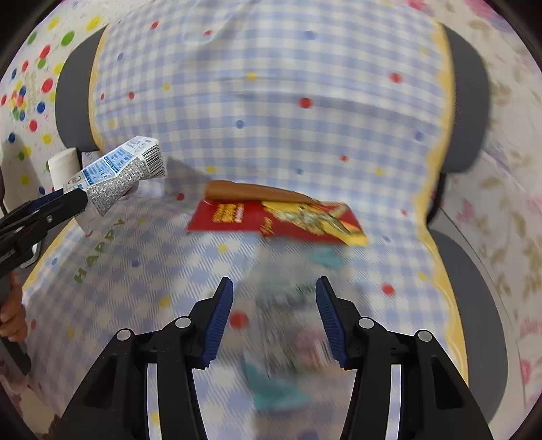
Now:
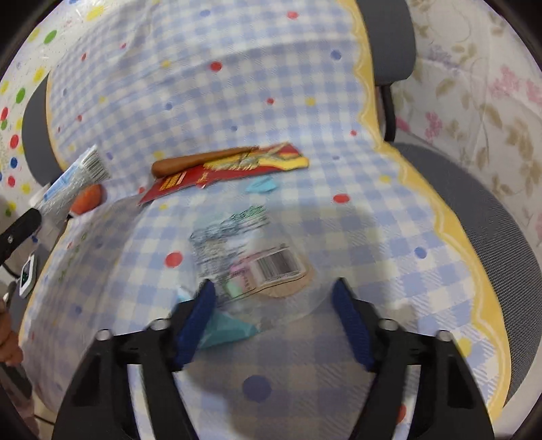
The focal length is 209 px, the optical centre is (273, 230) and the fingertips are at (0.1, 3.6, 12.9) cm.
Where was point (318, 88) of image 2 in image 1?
[391, 162]
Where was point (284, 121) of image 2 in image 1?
[350, 182]
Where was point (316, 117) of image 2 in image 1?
[378, 187]
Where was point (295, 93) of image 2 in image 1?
[370, 160]
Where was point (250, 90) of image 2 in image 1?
[329, 141]
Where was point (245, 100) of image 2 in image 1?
[320, 148]
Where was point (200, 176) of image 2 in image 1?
[262, 220]
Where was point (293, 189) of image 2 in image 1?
[352, 269]
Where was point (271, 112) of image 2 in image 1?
[341, 169]
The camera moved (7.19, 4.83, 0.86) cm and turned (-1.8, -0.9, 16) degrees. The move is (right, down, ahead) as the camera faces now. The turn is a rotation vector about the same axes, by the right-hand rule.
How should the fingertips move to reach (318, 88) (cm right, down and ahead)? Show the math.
In image 1: (391, 162)
Lens distortion: too large to triangulate
Depth ≈ 23.0 cm
Right of the camera ≈ 6.1 cm
Down from the camera ≈ -19.2 cm
Offset = (right, down, depth) − fingertips = (6.1, -19.2, 23.0) − (0.1, 3.6, 12.9) = (6.0, -22.8, 10.1) cm
Is that point where the fingertips would close? no
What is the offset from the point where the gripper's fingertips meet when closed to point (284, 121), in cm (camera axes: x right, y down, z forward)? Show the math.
In image 1: (350, 182)
Lens distortion: large, but it has little effect on this depth
With the camera's turn undone = (350, 182) rotated by (1.8, 0.9, -16) degrees = (337, 155)
Disparity in x = 337 − 284 = 53 px
Pixels from centre = 337 − 273 = 64 px
Depth = (focal length × move right − pixels from centre × move ahead) / disparity = (209 × 7.19 − 64 × 0.86) / 53 = (1502.71 − 55.04) / 53 = 1447.67 / 53 = 27.3 cm
Right of the camera ≈ 1.6 cm
Down from the camera ≈ -15.9 cm
Offset = (right, down, depth) − fingertips = (1.6, -15.9, 27.3) − (0.1, 3.6, 12.9) = (1.5, -19.5, 14.4) cm
Is that point where the fingertips would close? no
